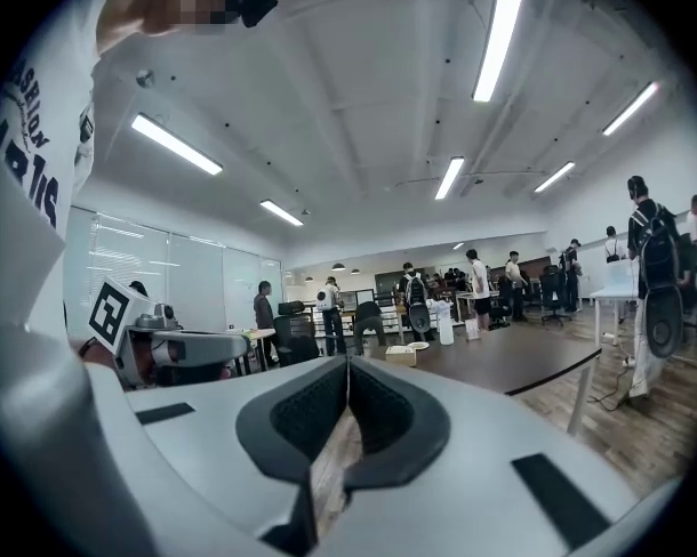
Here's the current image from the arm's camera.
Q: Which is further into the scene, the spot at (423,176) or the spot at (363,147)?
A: the spot at (423,176)
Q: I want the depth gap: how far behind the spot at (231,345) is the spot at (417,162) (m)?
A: about 2.92 m
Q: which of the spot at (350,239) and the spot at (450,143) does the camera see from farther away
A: the spot at (350,239)
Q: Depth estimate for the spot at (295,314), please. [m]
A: about 2.15 m
